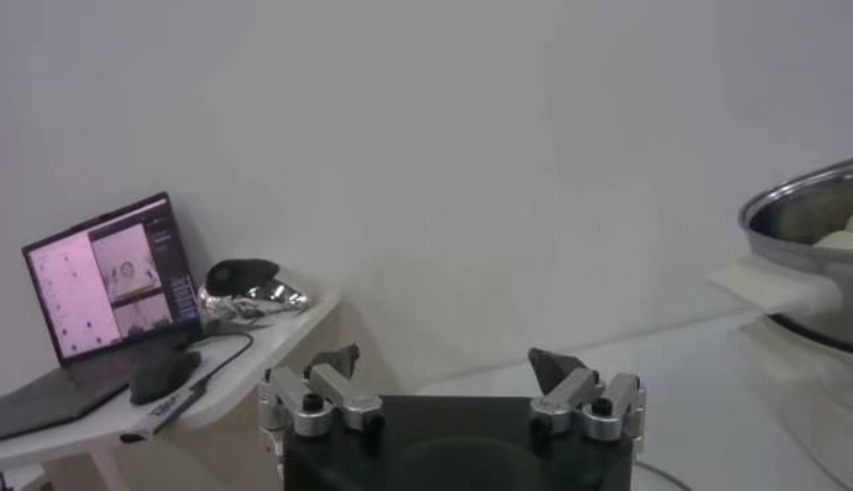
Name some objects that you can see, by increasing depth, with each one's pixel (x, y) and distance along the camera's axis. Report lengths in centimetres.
- metal pot: [809, 287], 29.5 cm
- black computer mouse: [155, 378], 52.2 cm
- black rounded object: [232, 276], 71.0 cm
- laptop: [115, 291], 81.6 cm

